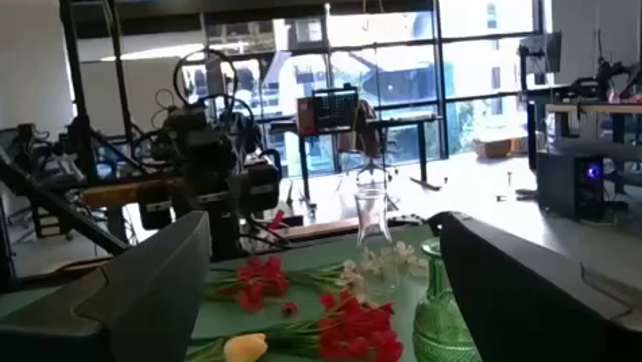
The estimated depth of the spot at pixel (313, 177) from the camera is 484 cm.
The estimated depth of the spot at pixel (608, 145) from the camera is 350 cm.
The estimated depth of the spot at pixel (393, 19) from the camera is 509 cm.
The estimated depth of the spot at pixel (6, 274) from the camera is 66 cm.
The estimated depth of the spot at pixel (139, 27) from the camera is 457 cm.
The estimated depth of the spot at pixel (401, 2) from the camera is 507 cm.
